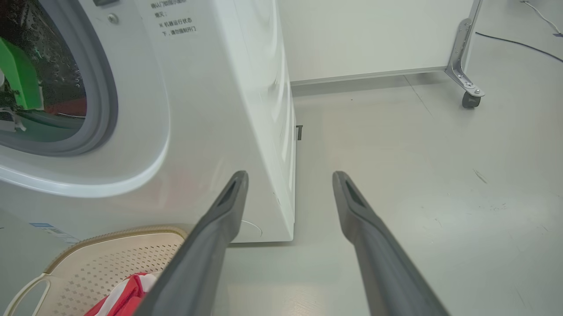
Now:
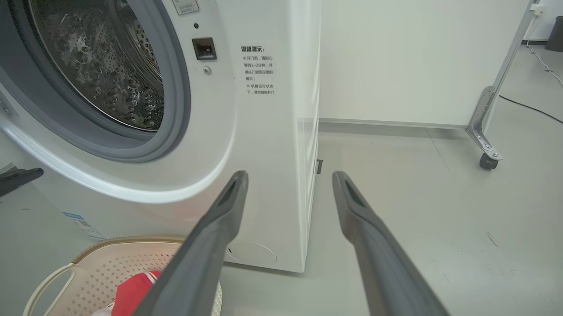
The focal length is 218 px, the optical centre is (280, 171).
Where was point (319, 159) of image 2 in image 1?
[298, 125]
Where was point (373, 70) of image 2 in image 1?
[340, 17]
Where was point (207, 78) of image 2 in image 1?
[116, 28]
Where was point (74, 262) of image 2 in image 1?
[46, 272]
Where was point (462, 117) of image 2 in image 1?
[440, 57]
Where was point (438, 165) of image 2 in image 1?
[420, 112]
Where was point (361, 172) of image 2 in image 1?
[342, 131]
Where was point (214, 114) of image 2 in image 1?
[141, 76]
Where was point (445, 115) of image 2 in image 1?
[423, 57]
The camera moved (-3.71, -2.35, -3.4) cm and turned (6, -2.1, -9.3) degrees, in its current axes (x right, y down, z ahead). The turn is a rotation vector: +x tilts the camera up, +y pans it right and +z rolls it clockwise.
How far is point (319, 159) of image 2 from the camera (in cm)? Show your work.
Same point in image 1: (298, 125)
Lens distortion: small
Without the rotation = (298, 125) rotated by (-6, 2.1, 9.3) degrees = (311, 152)
Parallax in x = 311 - 319 = -8 px, too small to triangulate
Depth by eye ≈ 82.7 cm
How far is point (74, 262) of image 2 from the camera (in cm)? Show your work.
Same point in image 1: (46, 272)
Lens distortion: too large to triangulate
Depth by eye ≈ 38.6 cm
